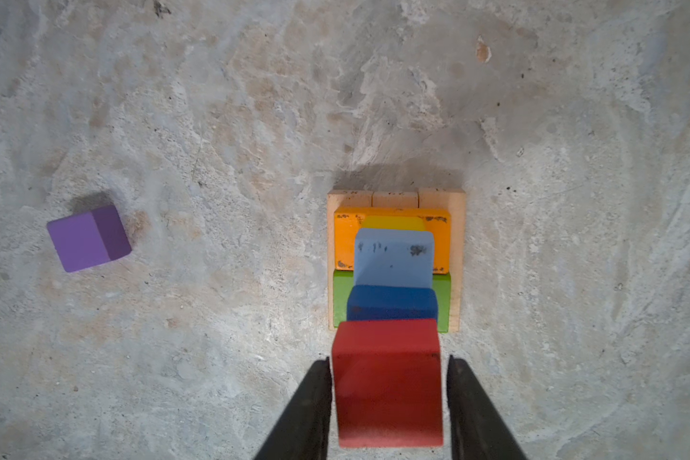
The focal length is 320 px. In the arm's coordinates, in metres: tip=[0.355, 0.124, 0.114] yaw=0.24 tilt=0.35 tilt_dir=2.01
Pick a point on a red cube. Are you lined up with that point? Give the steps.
Red cube: pixel (384, 353)
Where the gripper would land: (385, 380)
Offset right in the picture ≈ 0.000 m
Offset up in the picture ≈ 0.012 m
Picture right, in the arm's axes = (cos(yaw), sin(yaw)) = (cos(0.24), sin(0.24)) = (0.971, 0.238)
Picture up, in the arm's axes = (-sin(yaw), cos(yaw)) = (-0.238, 0.971)
Move = offset right × picture right + offset up × picture up = 0.000 × (0.971, 0.238) + 0.012 × (-0.238, 0.971) = (-0.003, 0.012) m
Goal = tip + move = (0.355, 0.124) + (-0.003, 0.012) = (0.352, 0.136) m
Distance to move = √((-0.003)² + 0.012²) = 0.012 m
Lined up (within 0.02 m)? 0.012 < 0.02, so yes
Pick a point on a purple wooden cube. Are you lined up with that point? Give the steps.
Purple wooden cube: pixel (87, 235)
Where the gripper would land: (385, 380)
Offset right in the picture ≈ -0.176 m
Offset up in the picture ≈ 0.018 m
Picture right, in the arm's axes = (cos(yaw), sin(yaw)) = (cos(0.24), sin(0.24)) = (0.971, 0.238)
Picture up, in the arm's axes = (-sin(yaw), cos(yaw)) = (-0.238, 0.971)
Move = offset right × picture right + offset up × picture up = -0.176 × (0.971, 0.238) + 0.018 × (-0.238, 0.971) = (-0.175, -0.024) m
Goal = tip + move = (0.355, 0.124) + (-0.175, -0.024) = (0.180, 0.100) m
Distance to move = √((-0.175)² + (-0.024)²) = 0.177 m
Lined up (within 0.02 m)? 0.177 ≥ 0.02, so no
